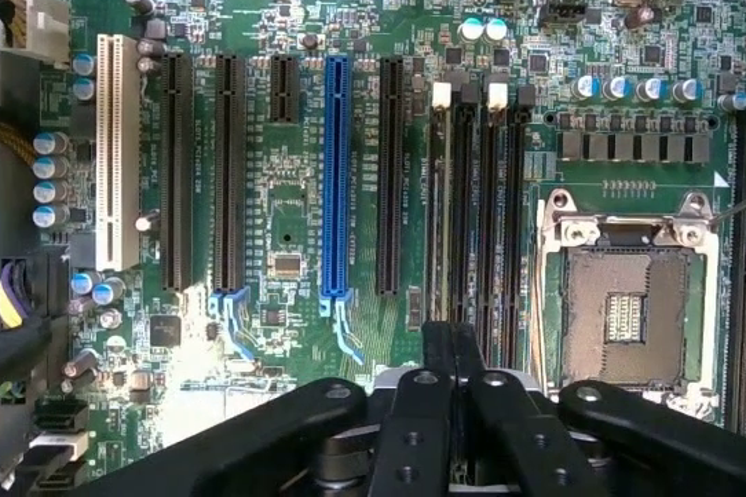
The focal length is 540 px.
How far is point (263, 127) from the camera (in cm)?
21.1
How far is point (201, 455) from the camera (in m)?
0.080
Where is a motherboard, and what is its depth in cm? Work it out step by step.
Pixel: (324, 153)
Endpoints: (36, 213), (735, 166)
Span in the image = √((735 − 36)² + (213 − 166)²) = 701 px
Actual span ≈ 27.1 cm
Depth = focal length × actual span / span in the image = 540 × 27.1 / 701 = 20.9 cm
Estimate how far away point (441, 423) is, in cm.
8.9
